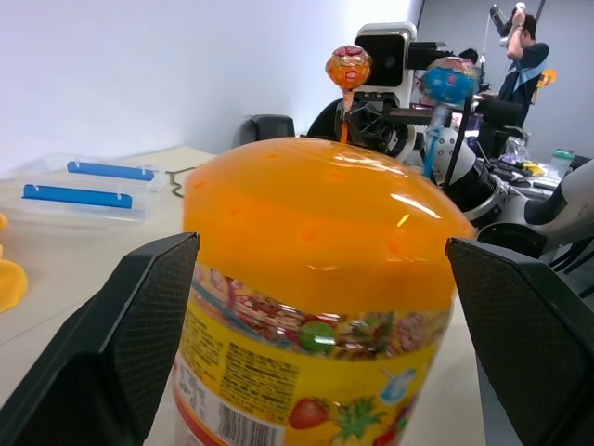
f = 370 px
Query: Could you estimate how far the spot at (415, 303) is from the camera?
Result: The spot at (415, 303) sits about 4.9in away.
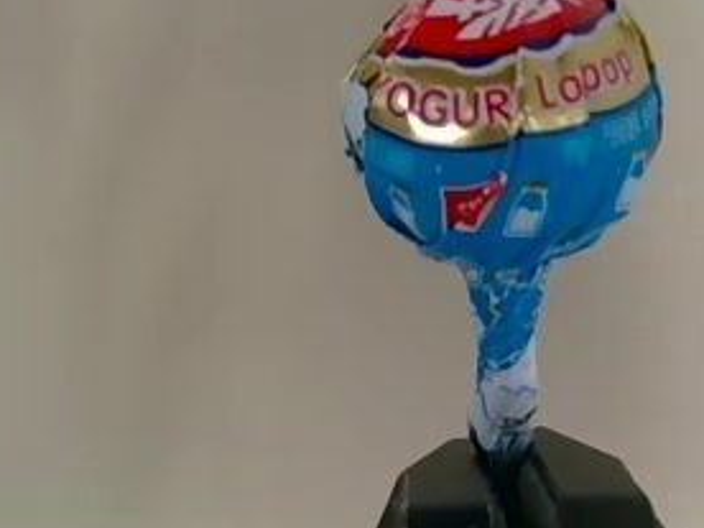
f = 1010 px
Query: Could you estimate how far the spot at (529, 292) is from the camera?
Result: The spot at (529, 292) sits about 3.6in away.
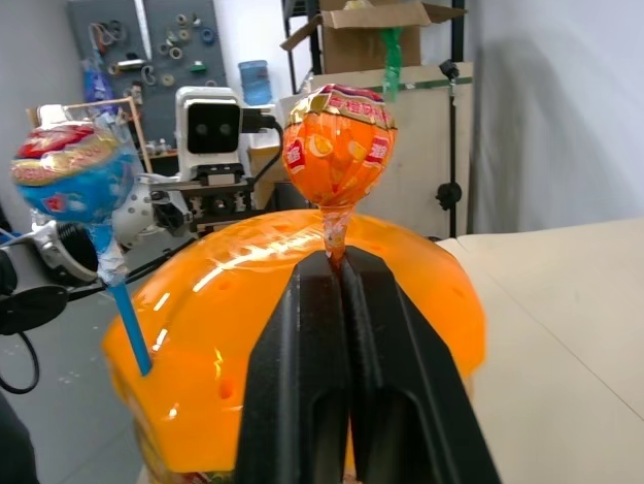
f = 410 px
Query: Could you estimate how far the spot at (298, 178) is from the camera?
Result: The spot at (298, 178) sits about 3.6in away.
